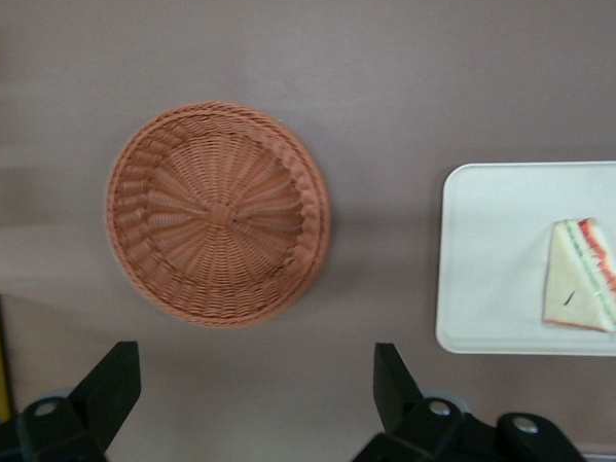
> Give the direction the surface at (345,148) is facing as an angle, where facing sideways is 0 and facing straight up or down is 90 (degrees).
90°.
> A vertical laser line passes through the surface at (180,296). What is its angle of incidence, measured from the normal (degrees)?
55°.
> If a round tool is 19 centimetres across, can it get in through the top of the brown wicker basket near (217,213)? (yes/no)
Yes.
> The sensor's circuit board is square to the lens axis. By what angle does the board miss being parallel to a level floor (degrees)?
13°.
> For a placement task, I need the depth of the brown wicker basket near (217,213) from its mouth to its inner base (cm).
5 centimetres.
